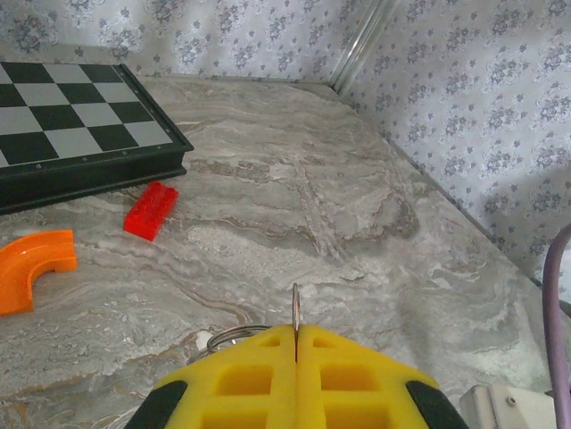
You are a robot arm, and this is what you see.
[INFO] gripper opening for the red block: 1.3 in
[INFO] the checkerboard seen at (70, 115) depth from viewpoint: 14.5 in
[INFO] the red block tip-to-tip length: 2.4 in
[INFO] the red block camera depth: 14.0 in
